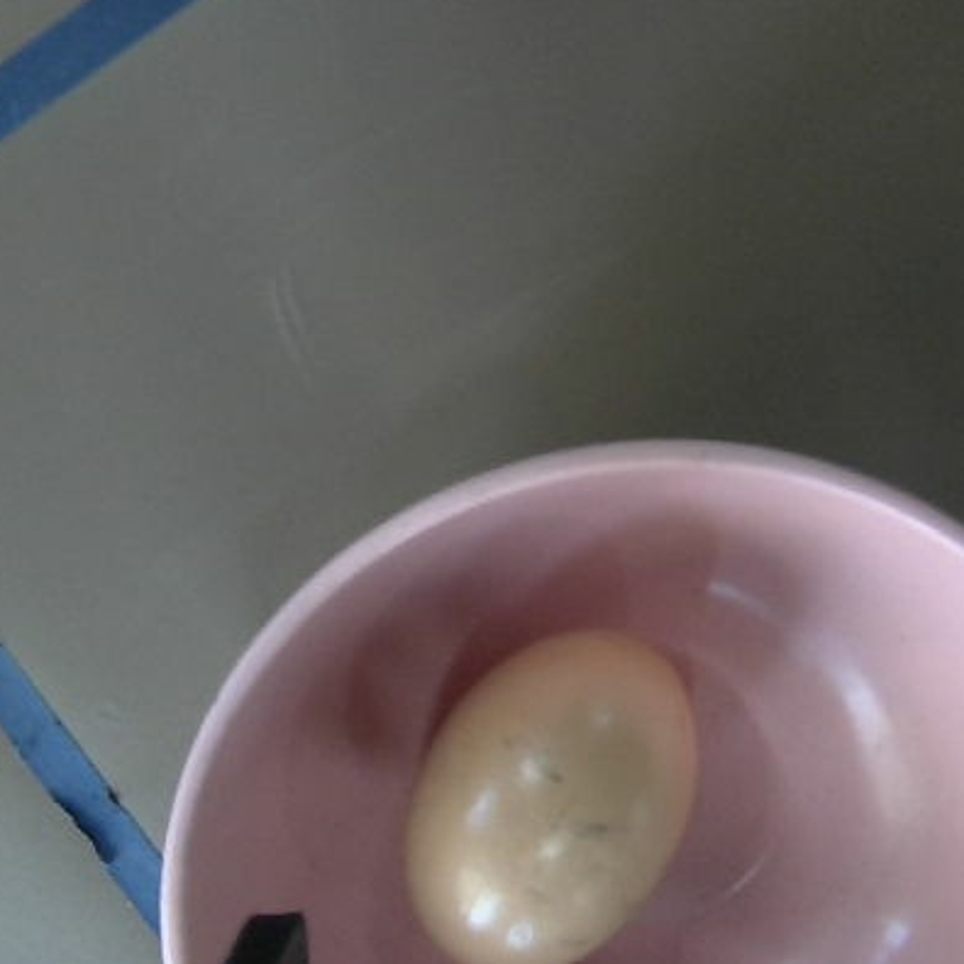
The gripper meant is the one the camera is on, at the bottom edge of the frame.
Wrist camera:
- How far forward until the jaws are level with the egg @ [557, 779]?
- 1.9 centimetres
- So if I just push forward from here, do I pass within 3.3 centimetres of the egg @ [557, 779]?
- Yes
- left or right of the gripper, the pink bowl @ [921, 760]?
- Right
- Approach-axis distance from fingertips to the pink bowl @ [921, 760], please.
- 2.7 centimetres
